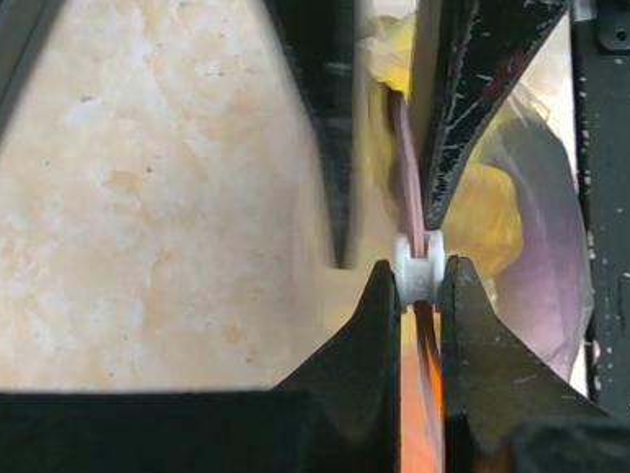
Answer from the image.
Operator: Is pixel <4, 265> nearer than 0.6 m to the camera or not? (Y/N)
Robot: Y.
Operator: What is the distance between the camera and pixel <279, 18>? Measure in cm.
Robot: 10.5 cm.
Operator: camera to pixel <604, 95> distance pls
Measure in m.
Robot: 0.422 m.
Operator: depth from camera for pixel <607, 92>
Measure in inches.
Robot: 16.6 in.
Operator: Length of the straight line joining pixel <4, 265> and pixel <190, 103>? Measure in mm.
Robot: 143 mm.
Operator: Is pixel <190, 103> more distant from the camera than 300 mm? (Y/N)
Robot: Y.
